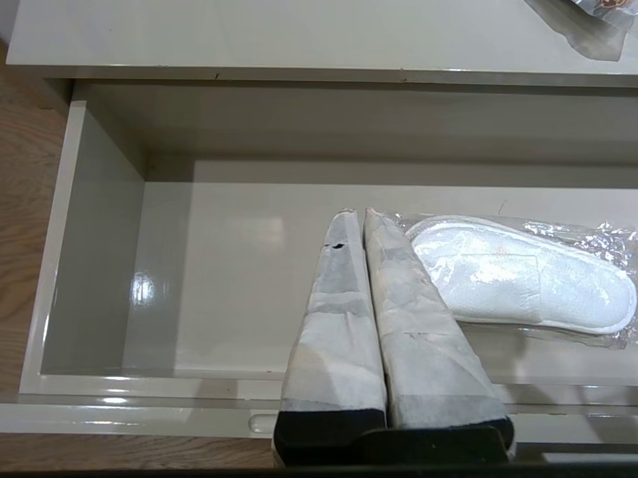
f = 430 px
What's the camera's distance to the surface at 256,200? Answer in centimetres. 55.8 centimetres.
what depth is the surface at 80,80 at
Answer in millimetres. 410 millimetres.
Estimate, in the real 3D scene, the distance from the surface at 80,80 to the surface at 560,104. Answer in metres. 0.460 metres.
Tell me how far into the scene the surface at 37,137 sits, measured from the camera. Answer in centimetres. 103.4 centimetres.
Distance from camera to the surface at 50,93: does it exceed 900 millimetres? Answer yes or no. No.
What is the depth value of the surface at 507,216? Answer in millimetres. 552 millimetres.
